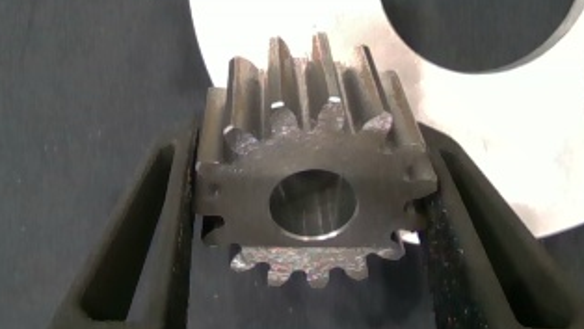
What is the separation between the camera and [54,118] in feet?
0.501

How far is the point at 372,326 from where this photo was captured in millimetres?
171

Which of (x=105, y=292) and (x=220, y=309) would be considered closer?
(x=105, y=292)

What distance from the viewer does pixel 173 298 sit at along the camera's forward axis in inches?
3.31

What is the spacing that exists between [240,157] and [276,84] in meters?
0.014

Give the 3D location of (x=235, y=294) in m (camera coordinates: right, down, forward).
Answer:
(-0.016, 0.036, 0.167)

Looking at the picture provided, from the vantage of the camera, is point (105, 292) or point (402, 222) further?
point (402, 222)

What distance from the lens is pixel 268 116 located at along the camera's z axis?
0.100m

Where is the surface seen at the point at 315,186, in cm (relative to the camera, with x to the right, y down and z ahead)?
(0.4, 0.4, 11.5)

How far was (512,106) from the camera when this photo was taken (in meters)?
0.151

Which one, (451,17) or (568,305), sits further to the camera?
(451,17)

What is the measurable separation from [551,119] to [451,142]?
0.050m

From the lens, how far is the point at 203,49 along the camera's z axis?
142 millimetres

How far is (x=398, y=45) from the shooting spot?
5.71 inches

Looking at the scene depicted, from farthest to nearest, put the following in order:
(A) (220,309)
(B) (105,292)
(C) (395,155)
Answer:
(A) (220,309) > (C) (395,155) > (B) (105,292)

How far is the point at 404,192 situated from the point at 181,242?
39 millimetres

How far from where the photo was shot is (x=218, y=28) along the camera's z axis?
14.1 cm

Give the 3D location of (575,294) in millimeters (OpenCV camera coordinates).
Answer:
(38, 18, 84)

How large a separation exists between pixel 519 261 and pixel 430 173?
20 mm

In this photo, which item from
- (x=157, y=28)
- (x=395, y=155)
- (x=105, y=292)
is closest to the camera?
(x=105, y=292)

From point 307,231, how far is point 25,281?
0.096 metres

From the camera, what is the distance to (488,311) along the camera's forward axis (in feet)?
0.267

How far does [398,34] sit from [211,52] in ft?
0.151
